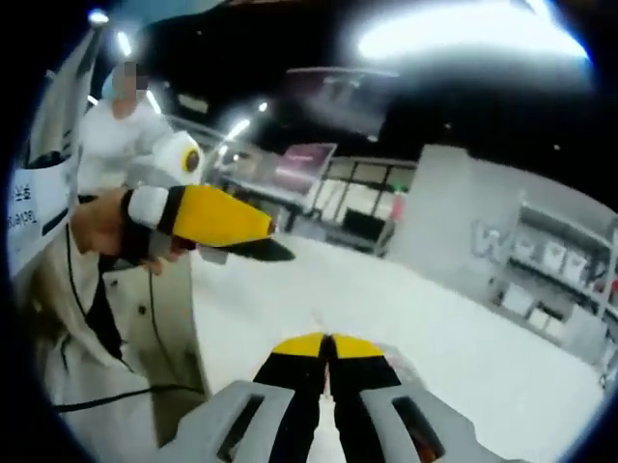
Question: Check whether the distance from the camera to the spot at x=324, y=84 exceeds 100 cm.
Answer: No.

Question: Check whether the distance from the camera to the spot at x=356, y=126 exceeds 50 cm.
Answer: Yes.

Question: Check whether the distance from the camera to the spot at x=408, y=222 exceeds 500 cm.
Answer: No.

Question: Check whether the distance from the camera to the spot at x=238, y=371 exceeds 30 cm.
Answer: No.

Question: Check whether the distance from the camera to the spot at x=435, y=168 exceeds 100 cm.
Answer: Yes.

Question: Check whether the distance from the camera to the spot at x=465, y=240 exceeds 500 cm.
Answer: No.

